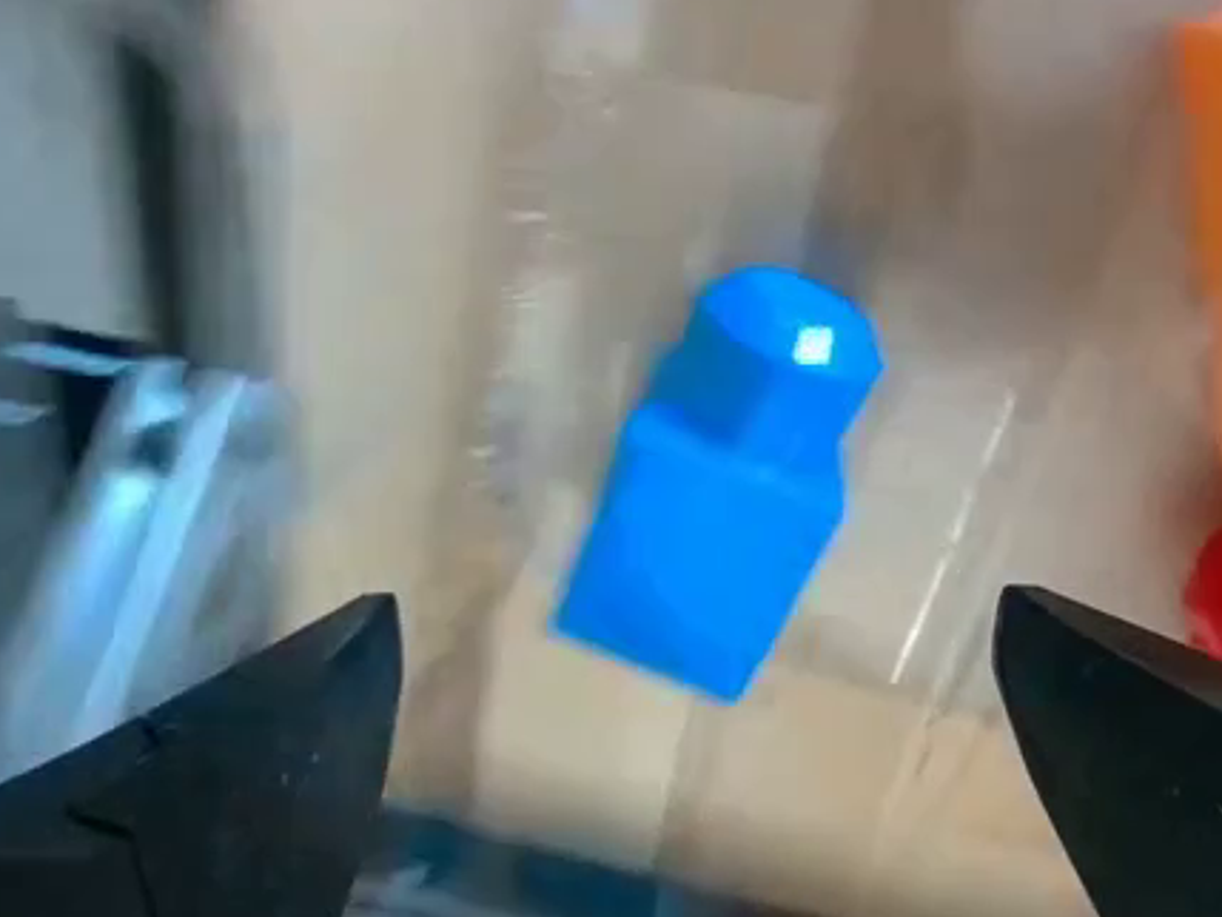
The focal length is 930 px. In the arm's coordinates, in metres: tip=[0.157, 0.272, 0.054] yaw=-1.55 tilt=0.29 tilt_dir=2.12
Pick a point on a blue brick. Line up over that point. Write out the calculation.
Blue brick: pixel (722, 519)
Spot straight below the gripper: (751, 544)
Error right in the image: about -0.004 m
Error up in the image: about 0.003 m
Image right, in the arm's axes = (cos(yaw), sin(yaw)) = (cos(-1.55), sin(-1.55)) = (0.021, -1.000)
Image up, in the arm's axes = (-sin(yaw), cos(yaw)) = (1.000, 0.021)
Move = error right * image right + error up * image up = -0.004 * (0.021, -1.000) + 0.003 * (1.000, 0.021) = (0.003, 0.004) m
Goal = tip + move = (0.157, 0.272) + (0.003, 0.004) = (0.160, 0.276) m
Length of the move = sqrt(0.003^2 + 0.004^2) = 0.005 m
Lined up before moving (within 0.02 m)? 0.005 < 0.02, so yes
